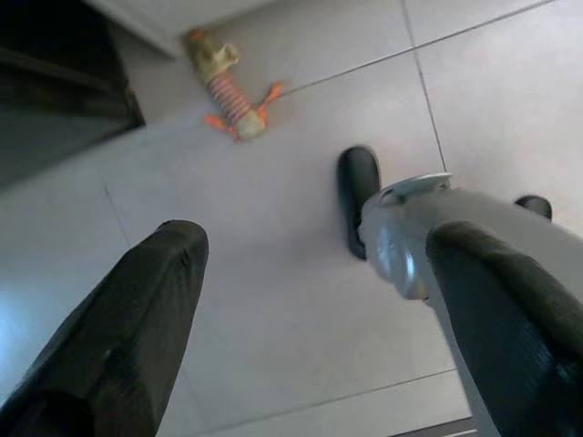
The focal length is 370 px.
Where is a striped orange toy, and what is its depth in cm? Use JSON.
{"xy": [231, 92], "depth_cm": 56.6}
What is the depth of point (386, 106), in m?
0.586
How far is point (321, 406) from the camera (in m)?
0.715
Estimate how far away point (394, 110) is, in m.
0.586
